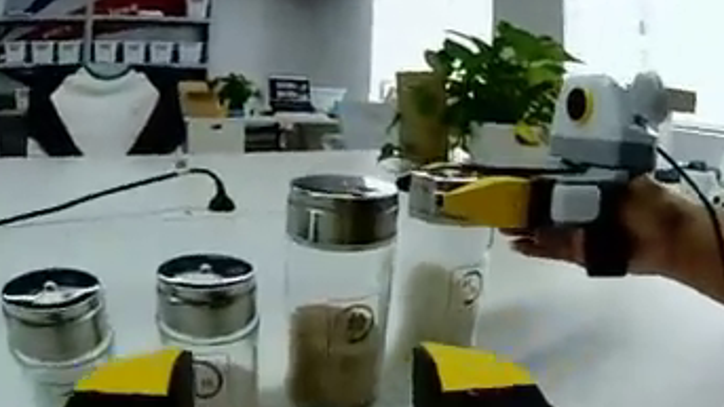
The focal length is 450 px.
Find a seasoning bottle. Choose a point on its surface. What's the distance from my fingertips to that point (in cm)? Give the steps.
Where the fingertips would meet: pixel (298, 328), depth ≈ 12.4 cm
Seasoning bottle: pixel (343, 214), depth ≈ 19.8 cm
Ahead = object depth - fingertip depth = 19.8 - 12.4 = 7.4 cm
Right of the fingertips ≈ 1.9 cm
Down from the fingertips ≈ -2.5 cm
Total distance = sqrt(ahead^2 + right^2 + down^2) = sqrt(7.4^2 + 1.9^2 + (-2.5)^2) = 8.0 cm
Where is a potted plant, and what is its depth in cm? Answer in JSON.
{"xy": [501, 85], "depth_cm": 90.4}
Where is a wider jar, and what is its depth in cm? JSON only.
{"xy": [62, 338], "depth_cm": 13.8}
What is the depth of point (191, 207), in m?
0.64
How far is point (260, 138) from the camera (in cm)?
416.5
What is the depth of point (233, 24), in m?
5.28
